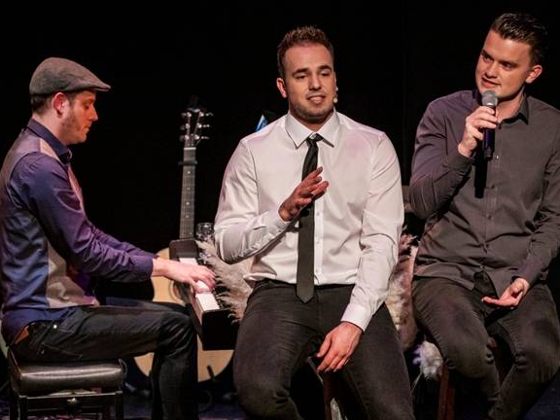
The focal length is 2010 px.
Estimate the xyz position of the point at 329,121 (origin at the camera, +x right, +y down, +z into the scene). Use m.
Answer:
(0.18, -0.33, 7.54)

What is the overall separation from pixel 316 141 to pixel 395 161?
1.06ft

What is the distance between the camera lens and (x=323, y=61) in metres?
7.32

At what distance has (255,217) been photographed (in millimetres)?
7278

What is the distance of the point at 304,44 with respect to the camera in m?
7.36

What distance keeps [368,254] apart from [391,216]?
22cm

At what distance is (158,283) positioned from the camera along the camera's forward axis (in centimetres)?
1114

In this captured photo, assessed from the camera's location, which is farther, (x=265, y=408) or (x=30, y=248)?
(x=30, y=248)

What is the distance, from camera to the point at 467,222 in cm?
783

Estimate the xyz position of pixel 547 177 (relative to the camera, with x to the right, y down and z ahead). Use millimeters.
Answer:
(1058, -129, 7923)

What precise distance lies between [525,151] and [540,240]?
362mm

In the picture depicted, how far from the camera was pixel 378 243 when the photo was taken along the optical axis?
7.28 m

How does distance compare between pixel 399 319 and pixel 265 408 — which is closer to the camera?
pixel 265 408

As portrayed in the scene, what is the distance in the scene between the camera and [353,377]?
675 centimetres

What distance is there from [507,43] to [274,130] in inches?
38.0

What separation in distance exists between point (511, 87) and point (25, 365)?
7.10 feet

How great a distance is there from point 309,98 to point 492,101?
69 centimetres

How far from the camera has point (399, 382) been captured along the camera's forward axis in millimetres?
6658

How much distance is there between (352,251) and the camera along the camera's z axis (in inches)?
292

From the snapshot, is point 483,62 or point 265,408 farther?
point 483,62

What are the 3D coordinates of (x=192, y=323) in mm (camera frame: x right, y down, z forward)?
(-359, 462, 8198)
